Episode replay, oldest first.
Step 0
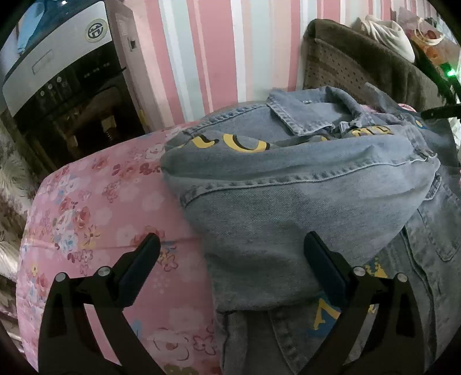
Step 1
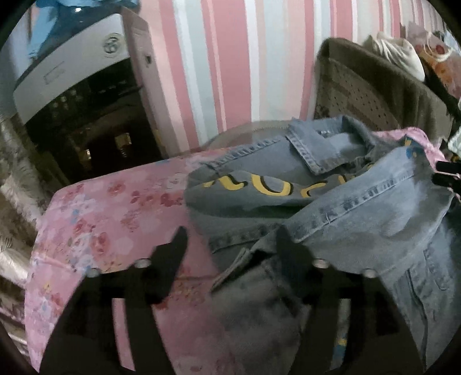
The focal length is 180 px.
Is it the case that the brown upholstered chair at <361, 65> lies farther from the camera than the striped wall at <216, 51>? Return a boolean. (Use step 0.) false
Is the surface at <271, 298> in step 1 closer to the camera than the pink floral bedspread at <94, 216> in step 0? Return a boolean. true
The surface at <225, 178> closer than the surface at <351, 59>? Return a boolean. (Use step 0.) true
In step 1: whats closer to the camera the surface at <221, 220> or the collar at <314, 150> the surface at <221, 220>
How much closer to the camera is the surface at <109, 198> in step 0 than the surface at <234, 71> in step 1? 38.0 centimeters
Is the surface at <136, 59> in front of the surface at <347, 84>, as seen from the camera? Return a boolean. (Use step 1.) true
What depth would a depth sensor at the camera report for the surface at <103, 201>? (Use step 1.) 21.8 centimeters
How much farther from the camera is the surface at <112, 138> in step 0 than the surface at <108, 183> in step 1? 13.4 centimeters
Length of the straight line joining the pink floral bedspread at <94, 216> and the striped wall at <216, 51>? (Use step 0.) 63.7 centimeters
